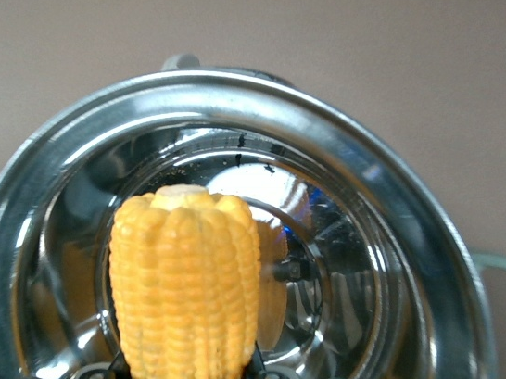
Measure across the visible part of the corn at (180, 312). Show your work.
Real size ~ 4.8 cm
Edges: (117, 312), (257, 312)
Size in pixels = 257 - 117 = 140 px
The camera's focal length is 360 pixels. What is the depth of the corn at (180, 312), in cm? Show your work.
Distance from the camera = focal length * real size / size in pixels = 360 * 4.8 / 140 = 12.3 cm
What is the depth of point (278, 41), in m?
0.260
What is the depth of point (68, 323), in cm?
21.2
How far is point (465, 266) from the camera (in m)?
0.134
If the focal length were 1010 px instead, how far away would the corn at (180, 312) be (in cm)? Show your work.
Distance from the camera = focal length * real size / size in pixels = 1010 * 4.8 / 140 = 34.6 cm
